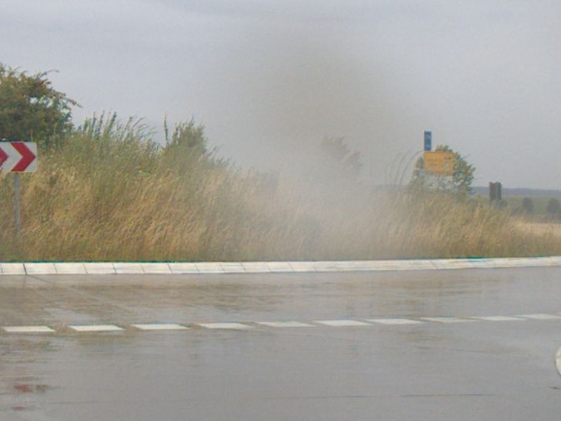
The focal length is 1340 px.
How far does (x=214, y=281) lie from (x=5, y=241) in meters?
3.65

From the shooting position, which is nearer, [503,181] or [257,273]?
[257,273]

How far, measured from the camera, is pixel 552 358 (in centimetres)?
1254

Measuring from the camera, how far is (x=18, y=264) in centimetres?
2113

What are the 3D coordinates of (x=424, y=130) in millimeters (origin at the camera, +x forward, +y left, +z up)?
(66388, -6886, 3702)

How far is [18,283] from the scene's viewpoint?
69.0 feet

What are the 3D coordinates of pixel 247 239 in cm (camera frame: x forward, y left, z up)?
(2574, 64, -52)

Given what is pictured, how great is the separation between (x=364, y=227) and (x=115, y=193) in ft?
19.0

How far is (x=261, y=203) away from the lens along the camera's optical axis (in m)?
28.2

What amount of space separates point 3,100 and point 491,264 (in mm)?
17519

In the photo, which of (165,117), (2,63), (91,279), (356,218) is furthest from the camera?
(165,117)

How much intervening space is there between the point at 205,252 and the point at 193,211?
2699 mm

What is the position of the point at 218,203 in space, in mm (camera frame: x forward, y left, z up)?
(27850, 1287, 139)

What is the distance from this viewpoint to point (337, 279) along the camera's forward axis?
80.1 feet

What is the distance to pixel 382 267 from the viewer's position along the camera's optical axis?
24.9 metres

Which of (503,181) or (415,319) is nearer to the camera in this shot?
(415,319)

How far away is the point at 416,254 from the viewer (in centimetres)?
2696

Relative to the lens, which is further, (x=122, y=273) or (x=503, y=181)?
(x=503, y=181)

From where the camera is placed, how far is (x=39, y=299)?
2398 cm

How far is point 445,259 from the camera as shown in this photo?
2635 centimetres

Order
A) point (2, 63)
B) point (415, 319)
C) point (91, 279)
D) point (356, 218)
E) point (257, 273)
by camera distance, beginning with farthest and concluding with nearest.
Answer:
1. point (2, 63)
2. point (356, 218)
3. point (257, 273)
4. point (91, 279)
5. point (415, 319)

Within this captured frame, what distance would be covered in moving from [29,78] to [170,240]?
17703 mm

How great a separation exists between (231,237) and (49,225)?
361cm
